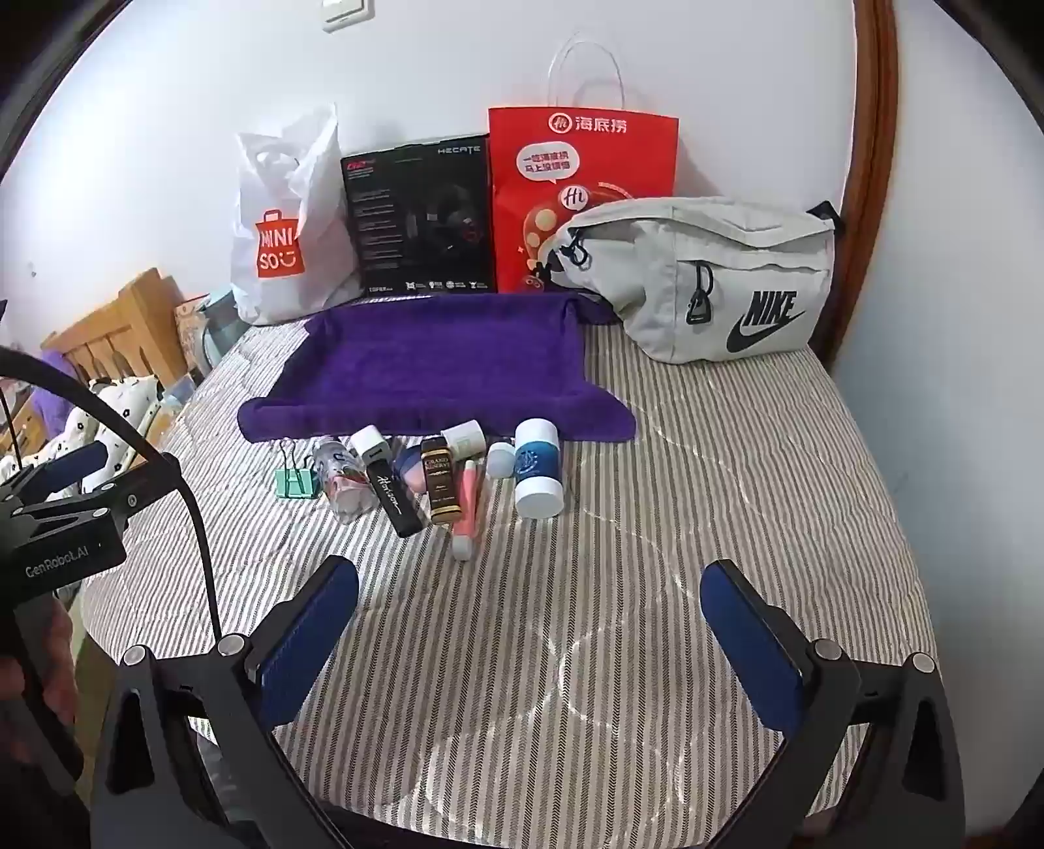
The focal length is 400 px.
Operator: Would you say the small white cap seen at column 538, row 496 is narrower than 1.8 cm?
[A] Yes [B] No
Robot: B
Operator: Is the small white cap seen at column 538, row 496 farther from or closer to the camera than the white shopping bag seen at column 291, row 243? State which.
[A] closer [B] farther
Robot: A
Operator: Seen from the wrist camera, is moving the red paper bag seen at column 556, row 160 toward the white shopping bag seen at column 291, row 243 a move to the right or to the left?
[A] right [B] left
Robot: B
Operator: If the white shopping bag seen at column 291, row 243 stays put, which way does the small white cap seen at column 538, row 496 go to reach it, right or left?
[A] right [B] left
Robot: B
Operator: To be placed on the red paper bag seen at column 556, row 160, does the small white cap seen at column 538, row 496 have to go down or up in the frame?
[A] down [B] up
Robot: B
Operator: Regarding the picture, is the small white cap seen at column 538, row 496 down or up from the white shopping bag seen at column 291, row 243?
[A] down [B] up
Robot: A
